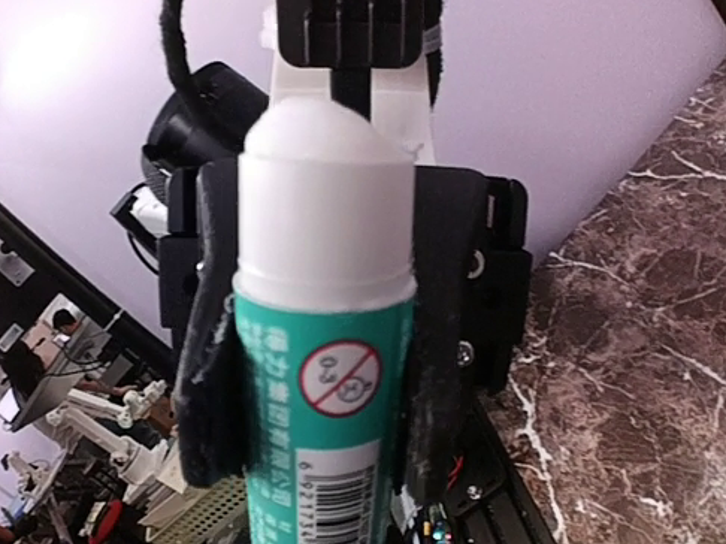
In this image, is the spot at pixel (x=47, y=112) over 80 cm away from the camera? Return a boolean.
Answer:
False
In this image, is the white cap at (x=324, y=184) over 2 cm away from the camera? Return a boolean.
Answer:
True
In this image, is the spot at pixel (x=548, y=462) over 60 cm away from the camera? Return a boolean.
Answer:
False
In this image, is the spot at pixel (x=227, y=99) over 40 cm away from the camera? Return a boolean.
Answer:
False
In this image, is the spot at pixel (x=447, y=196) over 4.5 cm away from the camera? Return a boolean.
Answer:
True
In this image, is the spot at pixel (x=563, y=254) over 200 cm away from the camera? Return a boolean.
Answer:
False
